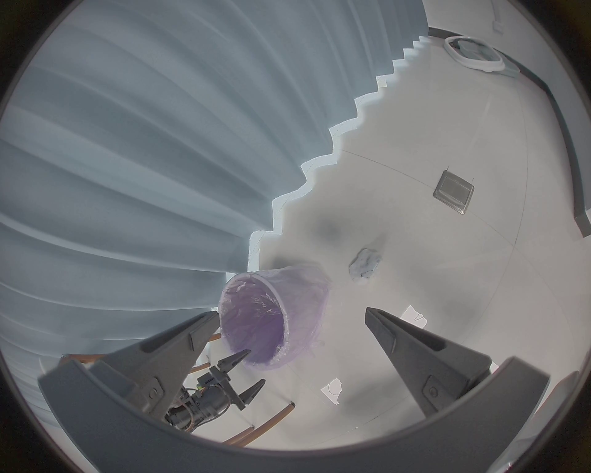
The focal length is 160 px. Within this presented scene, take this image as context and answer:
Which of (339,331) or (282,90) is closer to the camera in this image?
(282,90)

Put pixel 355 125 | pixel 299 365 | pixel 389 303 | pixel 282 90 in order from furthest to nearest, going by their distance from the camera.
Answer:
1. pixel 355 125
2. pixel 299 365
3. pixel 389 303
4. pixel 282 90

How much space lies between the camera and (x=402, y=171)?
1.500 feet

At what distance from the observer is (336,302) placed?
0.48 metres

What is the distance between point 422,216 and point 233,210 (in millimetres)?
570

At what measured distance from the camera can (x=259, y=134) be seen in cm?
35.8

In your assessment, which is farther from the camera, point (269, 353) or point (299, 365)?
point (299, 365)

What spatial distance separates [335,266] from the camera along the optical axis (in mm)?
508

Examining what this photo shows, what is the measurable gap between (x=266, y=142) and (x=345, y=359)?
683mm

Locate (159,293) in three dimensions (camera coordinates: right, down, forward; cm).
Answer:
(-46.4, 19.3, 42.2)

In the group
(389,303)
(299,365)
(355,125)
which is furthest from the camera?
(355,125)

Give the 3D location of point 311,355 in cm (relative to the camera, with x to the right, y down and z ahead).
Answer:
(5.9, 40.7, 46.7)

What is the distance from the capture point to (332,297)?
0.49m

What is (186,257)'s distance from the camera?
0.42m

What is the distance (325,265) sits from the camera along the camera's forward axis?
1.724 feet

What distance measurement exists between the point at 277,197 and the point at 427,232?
56.0 centimetres

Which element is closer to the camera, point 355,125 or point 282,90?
point 282,90

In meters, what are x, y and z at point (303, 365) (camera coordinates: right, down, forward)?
(0.030, 0.456, 0.468)

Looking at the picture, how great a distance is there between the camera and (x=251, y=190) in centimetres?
54.7

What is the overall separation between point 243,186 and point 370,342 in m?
0.64

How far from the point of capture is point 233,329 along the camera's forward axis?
1.200ft

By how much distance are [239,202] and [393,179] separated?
0.51m

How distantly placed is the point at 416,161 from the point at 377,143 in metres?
0.16
